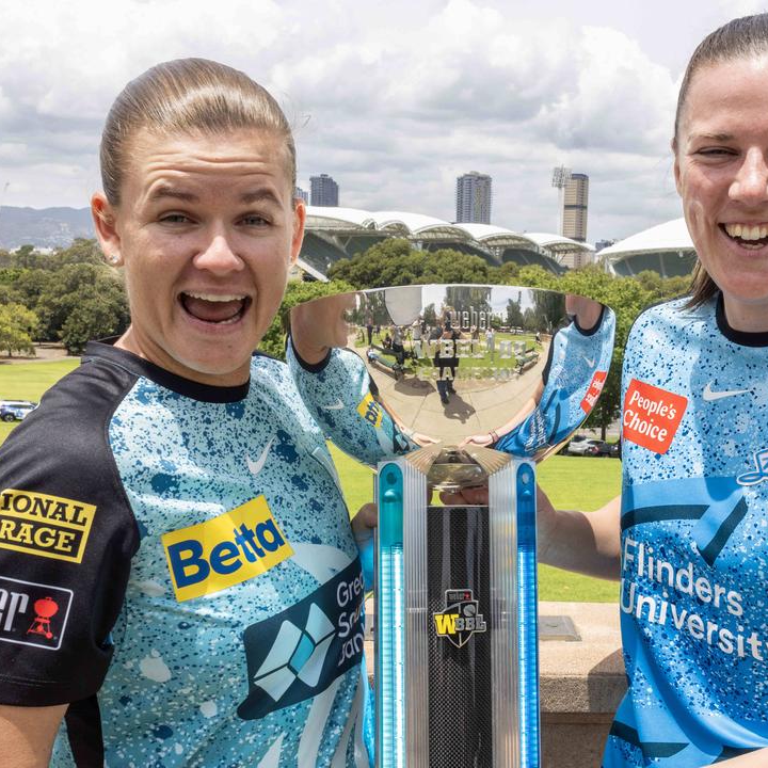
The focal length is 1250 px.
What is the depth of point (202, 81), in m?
0.938
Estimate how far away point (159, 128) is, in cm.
91.5
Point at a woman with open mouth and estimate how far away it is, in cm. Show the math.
Position in the image: (160, 491)
Edge pixels: (116, 764), (232, 69)
Size in the image = sqrt((232 - 116)^2 + (764 - 69)^2) = 705 px
Physical size ≈ 51.4 cm
Distance from the camera = focal length * physical size / size in the image = 1250 * 51.4 / 705 = 91.1 cm
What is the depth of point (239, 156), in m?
0.921
